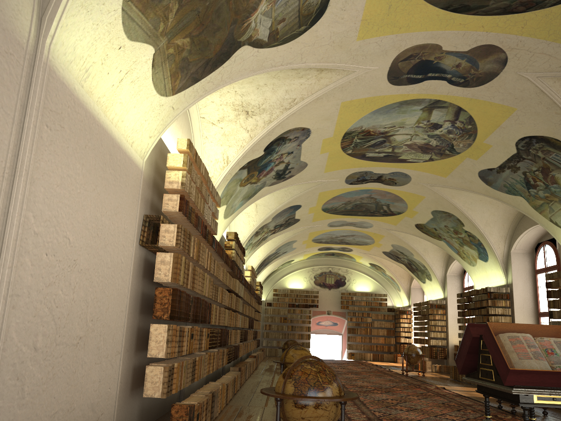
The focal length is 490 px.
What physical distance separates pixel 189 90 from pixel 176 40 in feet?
4.07

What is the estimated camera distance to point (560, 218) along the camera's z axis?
14590 mm

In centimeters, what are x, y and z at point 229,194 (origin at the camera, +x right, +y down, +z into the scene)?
(-141, -71, 1337)

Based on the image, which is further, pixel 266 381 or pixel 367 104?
pixel 266 381

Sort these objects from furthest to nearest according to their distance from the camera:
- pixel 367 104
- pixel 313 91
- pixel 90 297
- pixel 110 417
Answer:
pixel 367 104 > pixel 313 91 > pixel 110 417 > pixel 90 297

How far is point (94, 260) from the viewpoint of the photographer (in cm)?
572

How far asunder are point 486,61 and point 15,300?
32.2 feet

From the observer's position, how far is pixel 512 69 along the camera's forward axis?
33.9 feet

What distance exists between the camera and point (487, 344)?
629 cm

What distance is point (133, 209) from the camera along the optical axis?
23.3ft

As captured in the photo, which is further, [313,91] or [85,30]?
[313,91]

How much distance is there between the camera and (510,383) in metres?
5.74

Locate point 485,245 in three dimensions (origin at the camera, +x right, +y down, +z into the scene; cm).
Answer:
(837, 105, 1988)

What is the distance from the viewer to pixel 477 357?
7.02 metres

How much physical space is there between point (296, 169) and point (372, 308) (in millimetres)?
22544

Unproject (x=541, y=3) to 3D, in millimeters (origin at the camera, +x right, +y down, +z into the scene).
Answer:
(4494, -3737, 8363)

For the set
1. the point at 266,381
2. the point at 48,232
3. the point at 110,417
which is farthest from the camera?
the point at 266,381

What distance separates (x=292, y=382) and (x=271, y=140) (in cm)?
743

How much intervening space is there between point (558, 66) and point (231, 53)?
265 inches

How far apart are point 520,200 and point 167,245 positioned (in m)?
12.4

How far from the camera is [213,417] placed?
9311 millimetres

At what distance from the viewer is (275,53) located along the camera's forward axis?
28.3 feet

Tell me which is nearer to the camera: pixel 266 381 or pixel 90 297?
pixel 90 297
